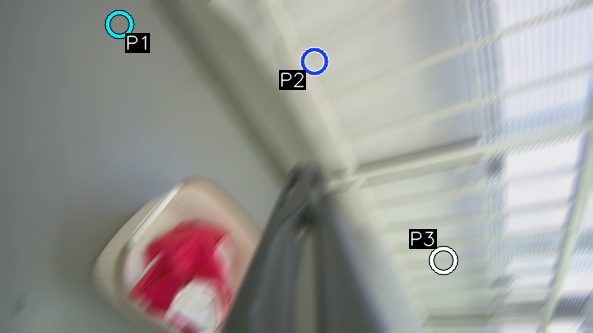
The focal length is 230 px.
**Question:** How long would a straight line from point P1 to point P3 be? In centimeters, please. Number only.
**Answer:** 173.0

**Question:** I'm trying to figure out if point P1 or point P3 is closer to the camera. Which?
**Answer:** point P1

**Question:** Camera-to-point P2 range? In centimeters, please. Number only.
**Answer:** 93.4

